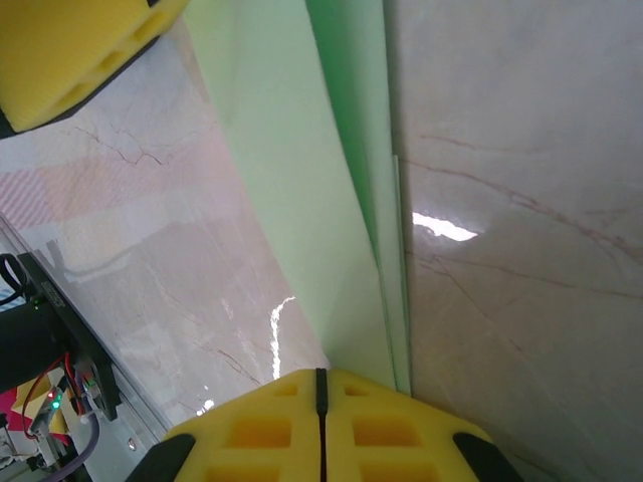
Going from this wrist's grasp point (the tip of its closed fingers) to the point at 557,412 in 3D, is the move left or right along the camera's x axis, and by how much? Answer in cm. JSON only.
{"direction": "right", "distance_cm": 3.4}

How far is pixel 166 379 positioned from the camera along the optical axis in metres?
0.195

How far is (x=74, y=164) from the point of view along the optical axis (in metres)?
0.186

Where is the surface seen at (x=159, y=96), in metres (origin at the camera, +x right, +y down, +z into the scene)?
(-0.044, -0.041, 0.110)

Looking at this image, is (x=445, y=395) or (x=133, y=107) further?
(x=133, y=107)

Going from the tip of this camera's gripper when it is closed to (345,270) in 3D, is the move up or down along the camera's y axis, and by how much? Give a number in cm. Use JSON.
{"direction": "up", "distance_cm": 3.0}

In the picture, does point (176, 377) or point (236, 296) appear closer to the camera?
point (236, 296)

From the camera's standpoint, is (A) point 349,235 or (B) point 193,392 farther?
(B) point 193,392

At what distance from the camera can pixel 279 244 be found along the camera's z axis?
0.091 m

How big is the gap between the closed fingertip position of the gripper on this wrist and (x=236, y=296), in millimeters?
40

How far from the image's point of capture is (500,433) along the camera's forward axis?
67mm

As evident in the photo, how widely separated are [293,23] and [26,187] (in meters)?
0.308

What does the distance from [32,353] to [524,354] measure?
0.363 meters

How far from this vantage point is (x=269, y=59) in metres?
0.074

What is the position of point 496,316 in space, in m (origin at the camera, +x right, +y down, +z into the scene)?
(0.028, 0.011, 0.060)

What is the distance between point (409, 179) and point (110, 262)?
183 mm

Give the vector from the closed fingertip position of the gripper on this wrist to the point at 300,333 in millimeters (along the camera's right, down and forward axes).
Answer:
(-5, -12, 6)

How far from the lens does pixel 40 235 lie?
315 mm

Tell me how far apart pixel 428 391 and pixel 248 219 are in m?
0.057

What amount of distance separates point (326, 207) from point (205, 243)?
0.056 metres

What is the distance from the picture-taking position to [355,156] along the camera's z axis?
6.8 centimetres

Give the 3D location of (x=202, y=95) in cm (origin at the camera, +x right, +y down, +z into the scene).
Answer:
(-2.8, -3.6, 9.5)

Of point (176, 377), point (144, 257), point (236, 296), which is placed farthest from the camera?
point (176, 377)

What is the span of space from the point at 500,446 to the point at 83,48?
0.106 metres

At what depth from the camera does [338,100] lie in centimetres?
6.6

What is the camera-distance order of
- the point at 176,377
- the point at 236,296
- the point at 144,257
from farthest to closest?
the point at 176,377 > the point at 144,257 > the point at 236,296

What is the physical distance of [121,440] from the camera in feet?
1.112
